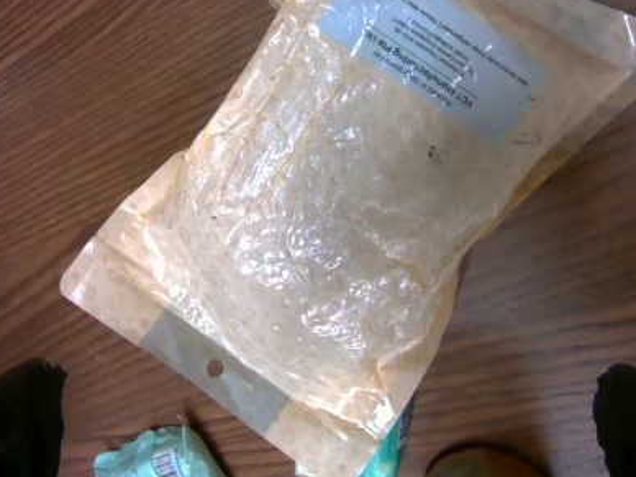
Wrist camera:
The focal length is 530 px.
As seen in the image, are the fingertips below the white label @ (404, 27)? Yes.
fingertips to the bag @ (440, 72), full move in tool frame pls Approximately 1.3 in right, 1.3 in up and 4.6 in forward.
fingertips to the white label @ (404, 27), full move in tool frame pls Approximately 0.8 in right, 1.9 in up and 4.7 in forward.
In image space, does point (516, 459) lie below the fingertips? Yes.
